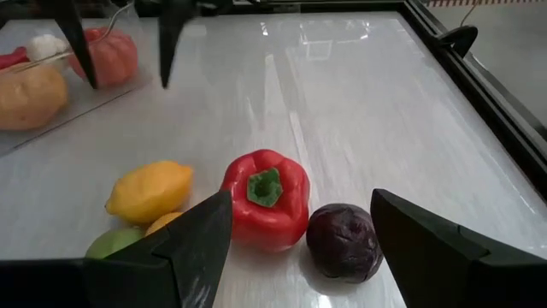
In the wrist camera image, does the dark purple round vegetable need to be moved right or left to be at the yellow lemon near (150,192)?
Left.
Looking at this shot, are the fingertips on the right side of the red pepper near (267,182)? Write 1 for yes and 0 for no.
1
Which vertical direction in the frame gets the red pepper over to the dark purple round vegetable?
Down.
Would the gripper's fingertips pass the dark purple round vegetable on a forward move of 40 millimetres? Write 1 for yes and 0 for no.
0
